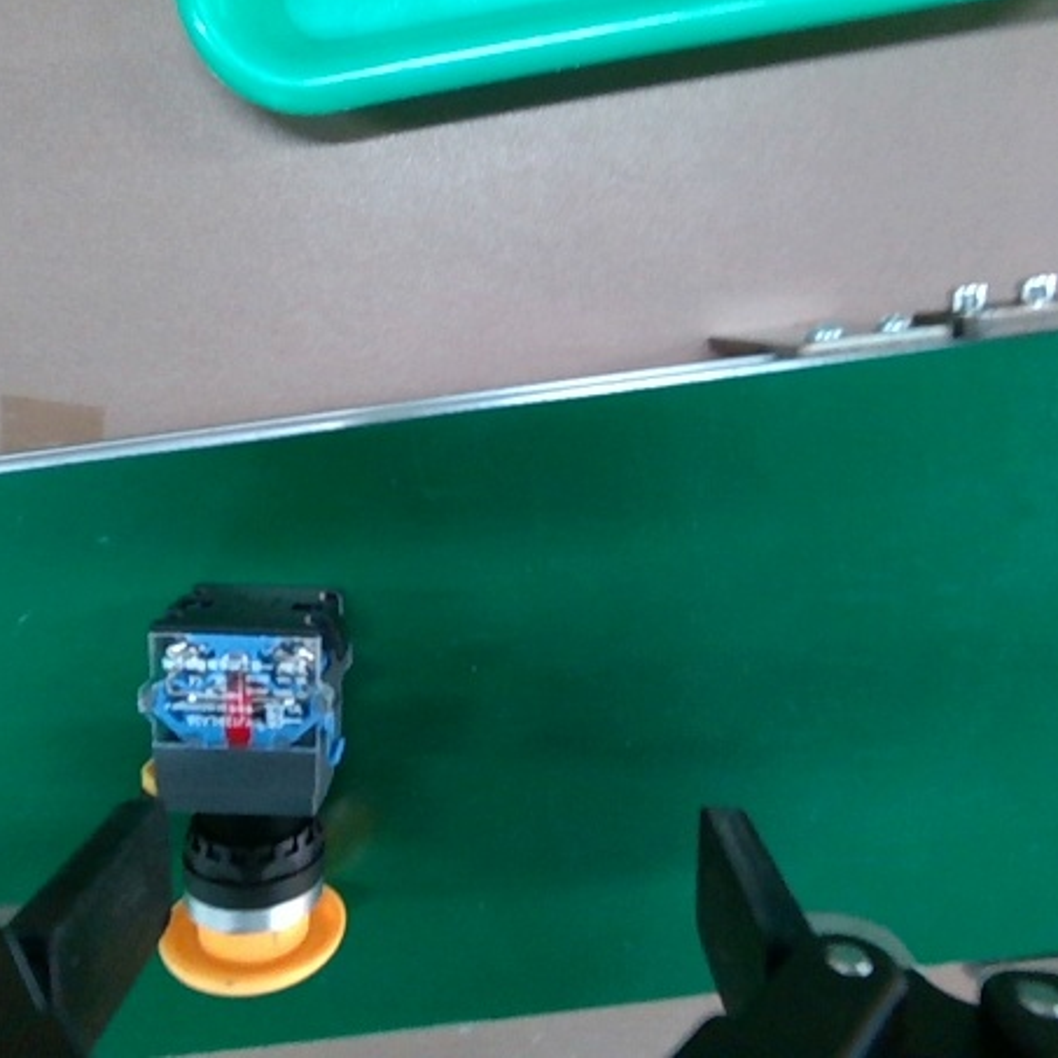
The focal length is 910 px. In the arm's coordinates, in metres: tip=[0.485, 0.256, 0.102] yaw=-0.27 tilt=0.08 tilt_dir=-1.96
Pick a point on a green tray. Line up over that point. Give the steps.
Green tray: at (316, 24)
Where the gripper would land: (451, 739)
Error right in the picture ~ -0.035 m
Error up in the picture ~ 0.167 m
Picture right, in the arm's axes = (cos(yaw), sin(yaw)) = (cos(-0.27), sin(-0.27)) = (0.964, -0.267)
Picture up, in the arm's axes = (-sin(yaw), cos(yaw)) = (0.267, 0.964)
Move = error right * picture right + error up * picture up = -0.035 * (0.964, -0.267) + 0.167 * (0.267, 0.964) = (0.011, 0.170) m
Goal = tip + move = (0.485, 0.256) + (0.011, 0.170) = (0.496, 0.426) m
Distance to move = sqrt(0.011**2 + 0.170**2) = 0.170 m
Lined up already (within 0.02 m)? 0.170 >= 0.02, so no
